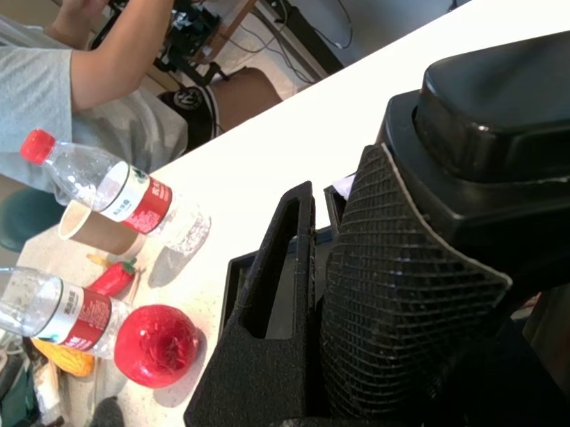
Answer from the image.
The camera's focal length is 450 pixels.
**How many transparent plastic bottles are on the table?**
Two bottles.

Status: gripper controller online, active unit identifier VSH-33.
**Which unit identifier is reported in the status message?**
The reported unit identifier is VSH-33.

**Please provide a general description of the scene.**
A black gripper extends over a white table holding plastic bottles, a paper cup and several food-like items, including a round red one. A person in a light-coloured shirt is beside the table, with equipment and cables in the background.

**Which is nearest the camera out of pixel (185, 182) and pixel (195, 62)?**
Pixel (185, 182) is the nearer one.

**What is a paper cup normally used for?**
A paper cup is normally used for holding beverages for drinking.

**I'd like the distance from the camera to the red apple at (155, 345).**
It's 0.430 meters away.

